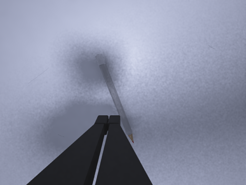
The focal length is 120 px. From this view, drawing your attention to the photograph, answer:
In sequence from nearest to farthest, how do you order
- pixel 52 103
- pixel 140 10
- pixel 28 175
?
1. pixel 140 10
2. pixel 52 103
3. pixel 28 175

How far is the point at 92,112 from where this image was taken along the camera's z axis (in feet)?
0.59

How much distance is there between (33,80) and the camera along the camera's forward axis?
0.17m

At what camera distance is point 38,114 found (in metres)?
0.18

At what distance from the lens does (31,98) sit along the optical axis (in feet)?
0.56

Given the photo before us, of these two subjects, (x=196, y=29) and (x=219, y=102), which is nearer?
(x=196, y=29)

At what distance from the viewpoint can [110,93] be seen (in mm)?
167

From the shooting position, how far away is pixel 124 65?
165 millimetres

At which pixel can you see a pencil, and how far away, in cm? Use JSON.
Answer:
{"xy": [114, 94], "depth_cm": 16.5}

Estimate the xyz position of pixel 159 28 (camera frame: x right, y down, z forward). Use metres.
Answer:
(0.050, -0.086, 0.155)

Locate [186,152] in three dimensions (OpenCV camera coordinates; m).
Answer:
(0.112, 0.106, 0.205)

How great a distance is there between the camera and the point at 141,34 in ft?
0.51

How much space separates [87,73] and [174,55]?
0.13m

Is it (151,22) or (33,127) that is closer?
(151,22)

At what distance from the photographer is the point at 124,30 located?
15.4 centimetres

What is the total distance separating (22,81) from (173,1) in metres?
0.23

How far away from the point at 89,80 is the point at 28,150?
0.524ft

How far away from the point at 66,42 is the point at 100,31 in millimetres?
48
